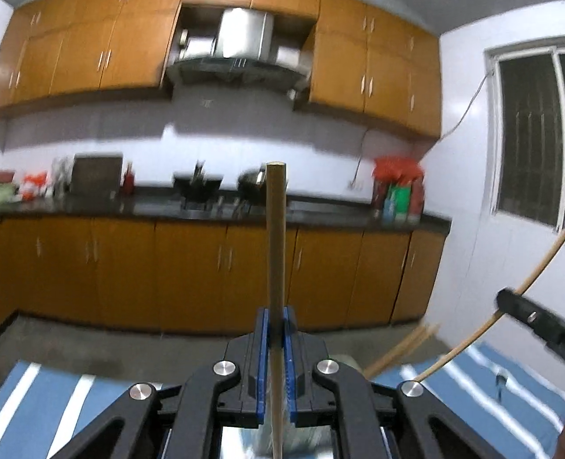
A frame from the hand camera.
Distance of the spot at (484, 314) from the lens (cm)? 135.3
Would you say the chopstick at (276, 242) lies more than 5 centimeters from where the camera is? yes
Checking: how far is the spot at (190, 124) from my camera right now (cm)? 175.1
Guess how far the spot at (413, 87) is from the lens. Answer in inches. 66.2
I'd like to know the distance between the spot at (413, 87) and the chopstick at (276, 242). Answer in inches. 85.2
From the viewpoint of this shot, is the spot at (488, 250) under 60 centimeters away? no
